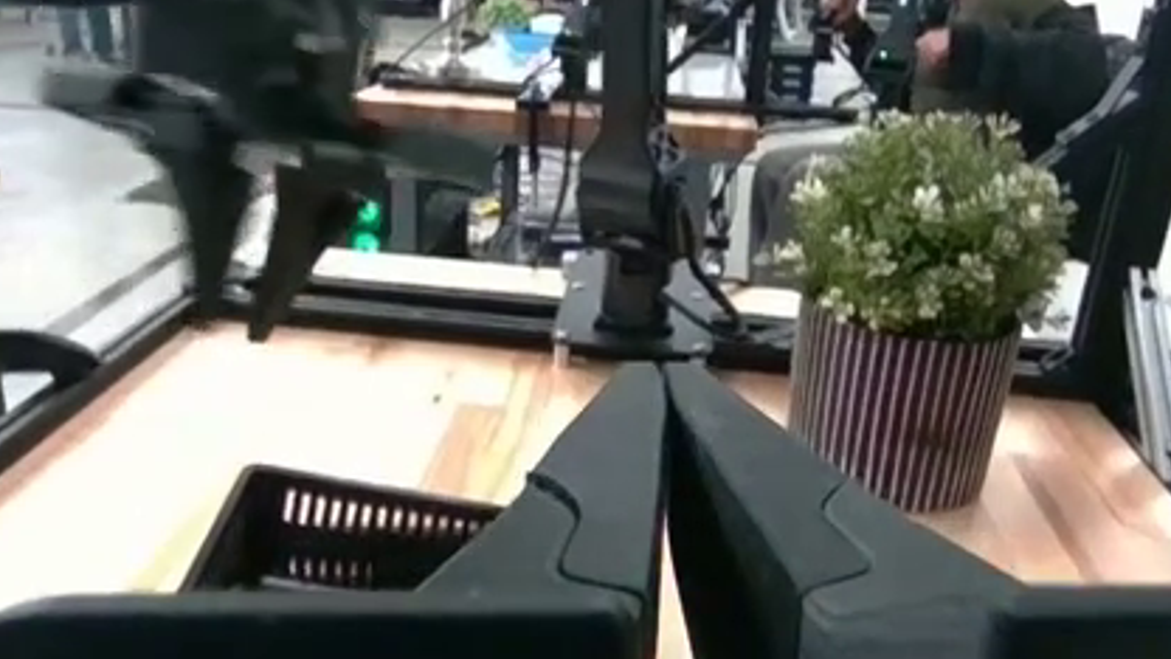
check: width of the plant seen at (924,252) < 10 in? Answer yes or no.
yes
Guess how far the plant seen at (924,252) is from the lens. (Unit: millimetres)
The plant seen at (924,252) sits about 511 mm away.
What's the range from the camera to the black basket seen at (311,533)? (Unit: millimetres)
It's roughly 461 mm from the lens.
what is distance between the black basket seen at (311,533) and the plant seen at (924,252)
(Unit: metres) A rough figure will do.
I'd say 0.36 m.
